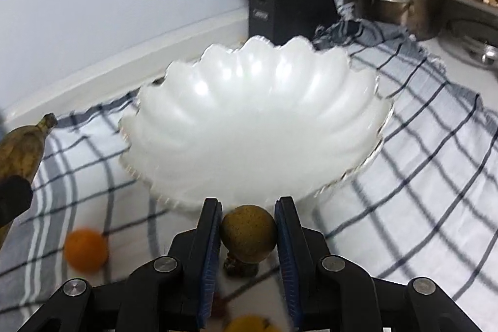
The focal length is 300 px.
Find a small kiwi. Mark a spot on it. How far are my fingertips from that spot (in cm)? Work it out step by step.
Where the fingertips would meet: at (249, 210), depth ≈ 12.9 cm
Small kiwi: at (249, 233), depth ≈ 10.7 cm
Forward = object depth - fingertip depth = 10.7 - 12.9 = -2.2 cm
Right of the fingertips ≈ 0.0 cm
Down from the fingertips ≈ 0.3 cm
Straight-line distance = √(forward² + right² + down²) = √((-2.2)² + 0.0² + 0.3²) = 2.2 cm
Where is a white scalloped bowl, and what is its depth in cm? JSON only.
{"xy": [260, 122], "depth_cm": 38.2}
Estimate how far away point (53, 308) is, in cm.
5.0
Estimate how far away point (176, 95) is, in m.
0.391
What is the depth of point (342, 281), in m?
0.064
